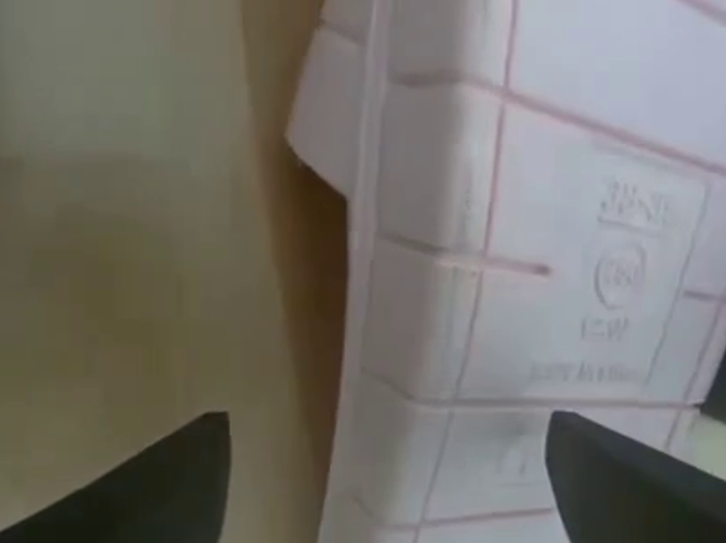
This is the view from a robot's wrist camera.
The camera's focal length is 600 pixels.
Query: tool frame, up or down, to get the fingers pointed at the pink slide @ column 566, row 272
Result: up
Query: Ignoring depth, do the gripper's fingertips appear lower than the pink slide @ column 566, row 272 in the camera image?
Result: Yes
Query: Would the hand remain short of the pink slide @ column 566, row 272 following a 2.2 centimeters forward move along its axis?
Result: No
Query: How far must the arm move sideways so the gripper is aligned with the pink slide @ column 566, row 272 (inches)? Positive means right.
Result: 1.2
